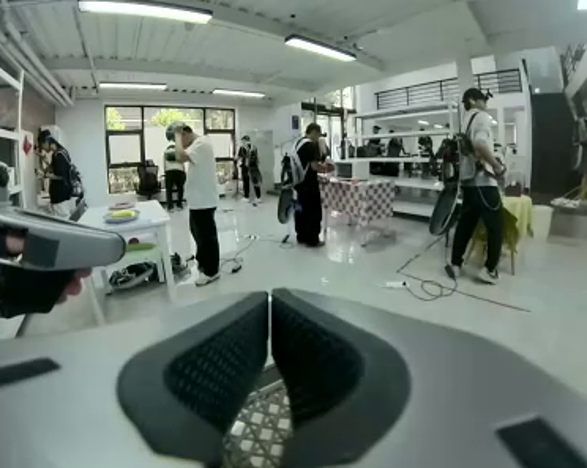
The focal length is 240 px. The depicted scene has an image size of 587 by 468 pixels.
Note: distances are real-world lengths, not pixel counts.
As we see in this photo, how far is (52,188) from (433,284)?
13.117 feet

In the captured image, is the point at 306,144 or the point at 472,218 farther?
the point at 306,144

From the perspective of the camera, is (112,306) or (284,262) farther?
(284,262)

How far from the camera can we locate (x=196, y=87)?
13.501 feet

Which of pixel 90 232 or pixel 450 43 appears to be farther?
pixel 450 43

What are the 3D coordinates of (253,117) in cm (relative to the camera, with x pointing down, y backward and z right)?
(-269.6, -502.2, -92.1)

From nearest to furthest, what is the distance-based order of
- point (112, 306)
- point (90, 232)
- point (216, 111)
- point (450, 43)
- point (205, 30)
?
point (90, 232)
point (112, 306)
point (205, 30)
point (450, 43)
point (216, 111)

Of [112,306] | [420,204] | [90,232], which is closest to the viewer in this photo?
[90,232]

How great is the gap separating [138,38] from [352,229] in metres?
4.13

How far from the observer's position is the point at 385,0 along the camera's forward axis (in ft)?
5.77

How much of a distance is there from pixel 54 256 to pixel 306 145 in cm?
261.1

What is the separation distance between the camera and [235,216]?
4345 mm

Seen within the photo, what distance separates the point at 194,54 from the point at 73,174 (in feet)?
8.46

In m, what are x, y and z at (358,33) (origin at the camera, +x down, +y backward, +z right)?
(-2.728, -2.546, 1.007)

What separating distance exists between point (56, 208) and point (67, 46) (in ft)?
7.64

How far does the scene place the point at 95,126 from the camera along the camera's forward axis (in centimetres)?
368.0

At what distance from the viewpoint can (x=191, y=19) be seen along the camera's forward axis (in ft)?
4.83

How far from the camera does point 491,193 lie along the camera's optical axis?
160.2cm

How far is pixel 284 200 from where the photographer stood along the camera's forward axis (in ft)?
8.83

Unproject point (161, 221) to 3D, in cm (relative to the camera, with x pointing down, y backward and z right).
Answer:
(-4.9, -133.7, -79.9)

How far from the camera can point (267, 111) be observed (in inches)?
200.78

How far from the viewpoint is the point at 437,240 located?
115.56 inches

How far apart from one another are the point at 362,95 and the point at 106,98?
5955 millimetres
